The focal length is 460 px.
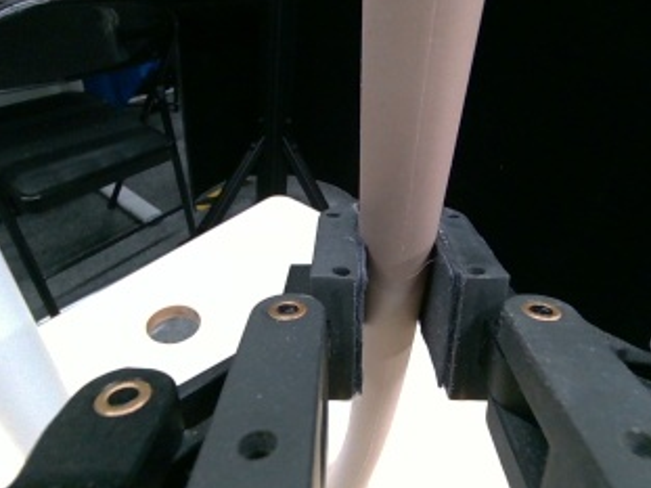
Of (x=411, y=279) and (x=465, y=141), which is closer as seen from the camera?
(x=411, y=279)

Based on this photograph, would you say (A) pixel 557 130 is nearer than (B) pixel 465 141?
Yes

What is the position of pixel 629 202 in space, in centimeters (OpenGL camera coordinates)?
(68.6, 9.5, -97.5)

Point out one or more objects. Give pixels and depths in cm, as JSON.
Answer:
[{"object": "smooth beige spatula", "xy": [415, 149], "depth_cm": 7.5}]

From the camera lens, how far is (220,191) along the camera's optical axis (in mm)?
1511

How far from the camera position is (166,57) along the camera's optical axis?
114.4cm

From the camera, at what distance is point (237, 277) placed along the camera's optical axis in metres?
0.504

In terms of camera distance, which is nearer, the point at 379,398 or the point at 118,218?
the point at 379,398

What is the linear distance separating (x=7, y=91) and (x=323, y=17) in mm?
799

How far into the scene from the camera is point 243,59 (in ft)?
4.315

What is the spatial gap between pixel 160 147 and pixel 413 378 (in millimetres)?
970

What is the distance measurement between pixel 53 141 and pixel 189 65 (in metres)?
0.365

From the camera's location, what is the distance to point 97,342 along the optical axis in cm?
42.2

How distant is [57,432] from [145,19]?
114.1cm

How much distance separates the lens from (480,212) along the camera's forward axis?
125.0cm

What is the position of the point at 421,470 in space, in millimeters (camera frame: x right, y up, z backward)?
(76, -177, -350)

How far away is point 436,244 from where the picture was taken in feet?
0.306

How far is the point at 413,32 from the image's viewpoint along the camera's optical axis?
6.4 centimetres
